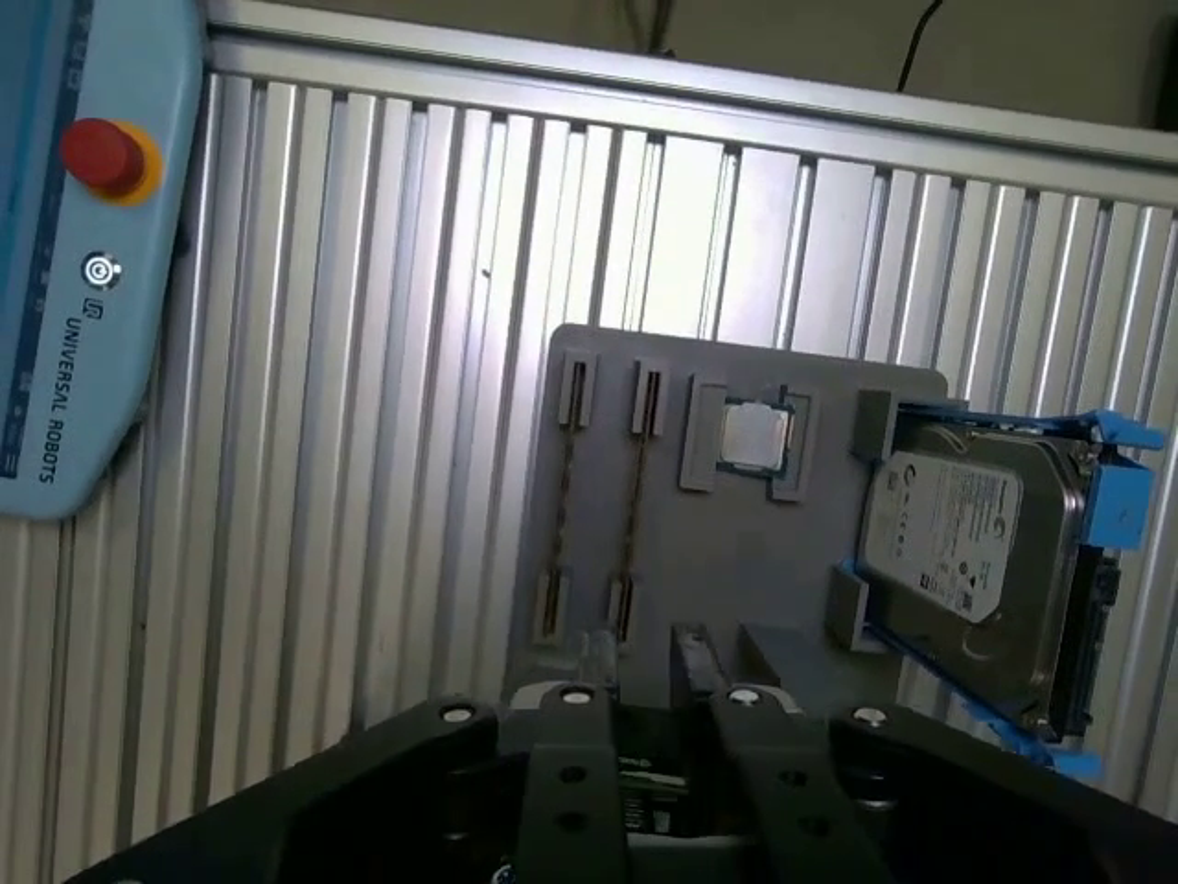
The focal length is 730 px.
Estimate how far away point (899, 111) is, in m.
0.363
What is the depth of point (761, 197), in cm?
36.9
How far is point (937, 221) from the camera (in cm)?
37.1
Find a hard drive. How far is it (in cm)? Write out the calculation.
Position in the image: (987, 584)
Opposite edges: (968, 695), (1008, 431)
Size in the image = sqrt((1008 - 968)**2 + (695 - 431)**2) = 267 px
Physical size ~ 10.1 cm
Distance from the camera = focal length * physical size / size in the image = 730 * 10.1 / 267 = 27.6 cm
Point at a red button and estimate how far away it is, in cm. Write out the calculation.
Position in the image: (100, 155)
Opposite edges: (83, 181), (121, 131)
Size in the image = sqrt((121 - 83)**2 + (181 - 131)**2) = 63 px
Physical size ~ 2.7 cm
Distance from the camera = focal length * physical size / size in the image = 730 * 2.7 / 63 = 31.3 cm
